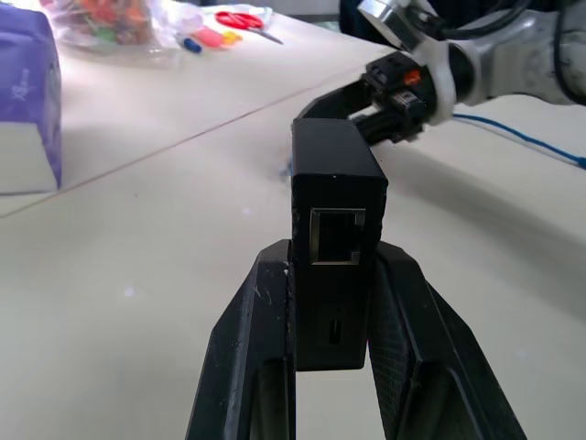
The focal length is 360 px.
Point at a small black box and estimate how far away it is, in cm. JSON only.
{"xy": [336, 238], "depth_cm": 8.0}
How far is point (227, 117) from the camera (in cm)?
35.9
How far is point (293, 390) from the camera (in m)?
0.06
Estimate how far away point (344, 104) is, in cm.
28.4
